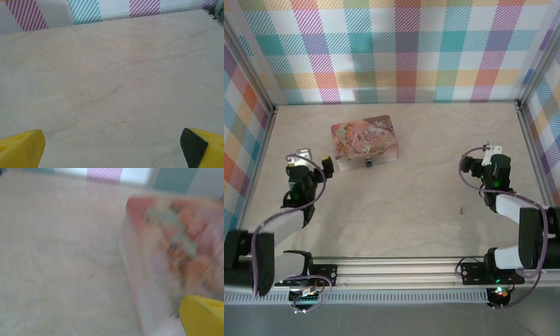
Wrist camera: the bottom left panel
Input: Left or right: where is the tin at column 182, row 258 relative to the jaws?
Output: Right
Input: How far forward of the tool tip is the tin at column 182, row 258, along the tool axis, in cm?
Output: 8.6 cm
